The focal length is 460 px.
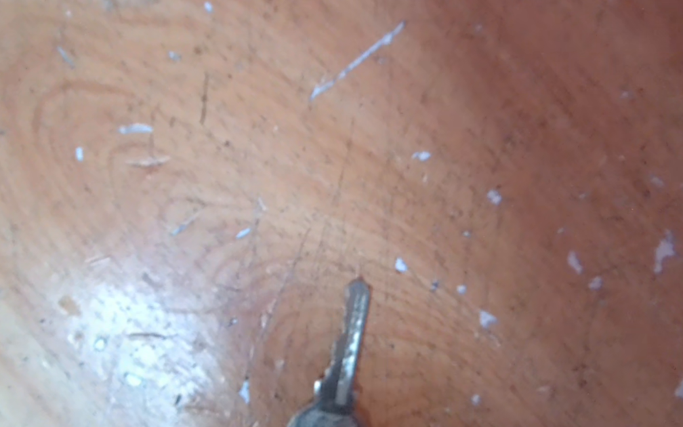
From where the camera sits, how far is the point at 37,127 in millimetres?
90

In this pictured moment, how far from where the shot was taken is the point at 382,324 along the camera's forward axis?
0.093m

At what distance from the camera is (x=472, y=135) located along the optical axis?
9.3cm

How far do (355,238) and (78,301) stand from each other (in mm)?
58

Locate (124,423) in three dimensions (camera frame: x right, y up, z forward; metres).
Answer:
(-0.046, -0.042, 0.092)

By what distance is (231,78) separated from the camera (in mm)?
91

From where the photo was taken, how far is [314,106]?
92mm

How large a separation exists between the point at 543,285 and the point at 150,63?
8.9cm

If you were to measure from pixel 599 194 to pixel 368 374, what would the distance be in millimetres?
58

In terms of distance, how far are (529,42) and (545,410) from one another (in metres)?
0.070

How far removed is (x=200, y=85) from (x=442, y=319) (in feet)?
0.215

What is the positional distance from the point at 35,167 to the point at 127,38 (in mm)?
30

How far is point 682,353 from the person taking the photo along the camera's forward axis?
95 millimetres

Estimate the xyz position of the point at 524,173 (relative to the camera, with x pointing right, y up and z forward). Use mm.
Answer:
(37, 7, 93)

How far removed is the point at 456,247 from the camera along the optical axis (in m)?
0.093

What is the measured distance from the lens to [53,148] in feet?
0.297

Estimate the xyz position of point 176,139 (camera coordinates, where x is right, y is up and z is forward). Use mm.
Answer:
(-33, 13, 91)

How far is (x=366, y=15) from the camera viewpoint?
91mm
